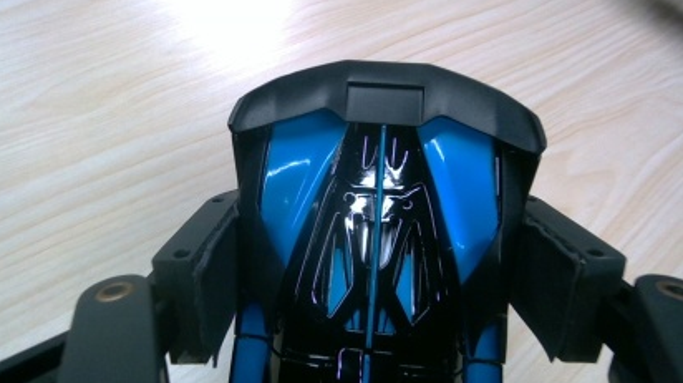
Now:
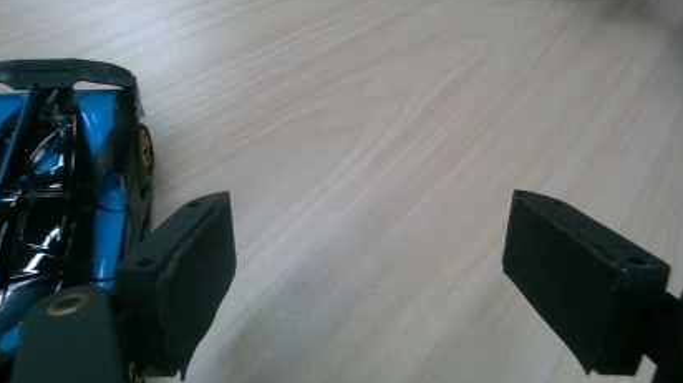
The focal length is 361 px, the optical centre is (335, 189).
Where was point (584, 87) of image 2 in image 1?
out of view
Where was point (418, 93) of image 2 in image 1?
[625, 174]
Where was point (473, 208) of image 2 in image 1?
out of view
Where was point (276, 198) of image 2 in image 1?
hidden
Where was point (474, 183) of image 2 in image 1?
out of view
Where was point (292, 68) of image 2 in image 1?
hidden
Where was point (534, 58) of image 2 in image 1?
out of view
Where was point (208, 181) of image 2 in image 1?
hidden
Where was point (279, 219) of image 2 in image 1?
hidden
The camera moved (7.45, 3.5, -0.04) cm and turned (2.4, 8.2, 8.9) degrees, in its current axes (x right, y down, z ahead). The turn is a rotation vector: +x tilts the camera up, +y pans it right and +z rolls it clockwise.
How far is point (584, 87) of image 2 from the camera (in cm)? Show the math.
Match in image 1: out of view, so can't triangulate
Depth by eye ≈ 24.1 cm
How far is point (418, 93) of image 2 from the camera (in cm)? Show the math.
Match in image 1: (625, 174)
Lens distortion: small
With the camera's turn undone = (625, 174) rotated by (-2.4, -8.2, -8.9) degrees = (544, 153)
Parallax in x = 544 - 418 = 126 px
Pixels from centre = 544 - 335 = 209 px
Depth = (focal length × move right - pixels from centre × move ahead) / parallax = (361 × 7.45 - 209 × (-0.04)) / 126 = (2689.45 - (-8.36)) / 126 = 2697.81 / 126 = 21.4 cm
